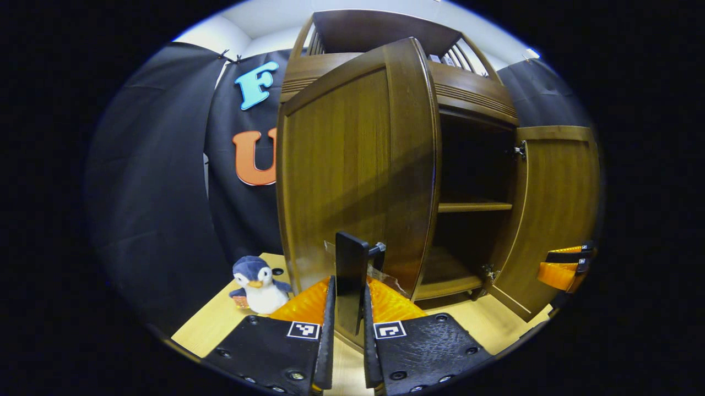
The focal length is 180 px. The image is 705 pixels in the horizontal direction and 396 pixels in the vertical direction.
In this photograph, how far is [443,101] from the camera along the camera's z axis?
0.251 m

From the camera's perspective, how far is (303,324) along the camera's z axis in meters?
0.063

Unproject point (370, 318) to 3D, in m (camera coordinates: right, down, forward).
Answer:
(0.010, 0.073, 0.074)

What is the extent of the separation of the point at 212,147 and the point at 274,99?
403mm

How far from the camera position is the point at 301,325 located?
6.1cm

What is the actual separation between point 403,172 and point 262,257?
0.857m

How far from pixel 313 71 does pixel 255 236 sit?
2.871ft

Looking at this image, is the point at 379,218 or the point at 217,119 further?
the point at 217,119

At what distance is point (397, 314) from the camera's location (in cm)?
7.5

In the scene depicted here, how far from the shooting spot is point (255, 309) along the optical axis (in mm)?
339

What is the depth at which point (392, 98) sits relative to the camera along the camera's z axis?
12.1 centimetres

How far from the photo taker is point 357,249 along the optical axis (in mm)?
109

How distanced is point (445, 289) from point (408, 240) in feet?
1.368

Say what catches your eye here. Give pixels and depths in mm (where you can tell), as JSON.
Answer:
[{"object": "small plush penguin", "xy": [257, 285], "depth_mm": 329}, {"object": "light wooden floor", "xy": [220, 324]}]

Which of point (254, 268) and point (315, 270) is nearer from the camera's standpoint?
point (315, 270)

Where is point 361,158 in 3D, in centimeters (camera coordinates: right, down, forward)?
(1.0, -4.4, 16.0)

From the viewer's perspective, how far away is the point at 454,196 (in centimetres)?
40.6

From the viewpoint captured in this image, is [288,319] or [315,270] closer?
[288,319]
